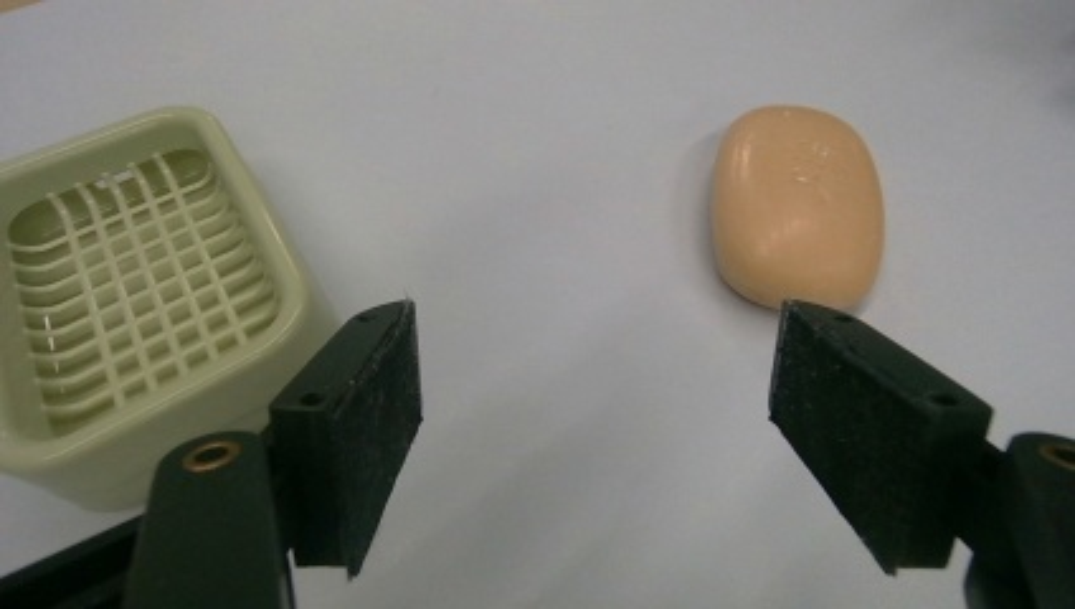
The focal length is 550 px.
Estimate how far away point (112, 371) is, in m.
0.16
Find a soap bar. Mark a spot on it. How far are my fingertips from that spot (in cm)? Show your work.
Where the fingertips would meet: at (584, 341), depth ~ 11.4 cm
Soap bar: at (797, 186), depth ~ 18.3 cm
Forward = object depth - fingertip depth = 18.3 - 11.4 = 6.9 cm
Right of the fingertips ~ 7.7 cm
Down from the fingertips ~ -4.7 cm
Straight-line distance = sqrt(forward**2 + right**2 + down**2) = sqrt(6.9**2 + 7.7**2 + (-4.7)**2) = 11.4 cm
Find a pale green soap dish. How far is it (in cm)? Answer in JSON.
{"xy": [166, 320], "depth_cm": 16.6}
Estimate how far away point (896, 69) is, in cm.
25.8
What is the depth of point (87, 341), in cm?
16.5
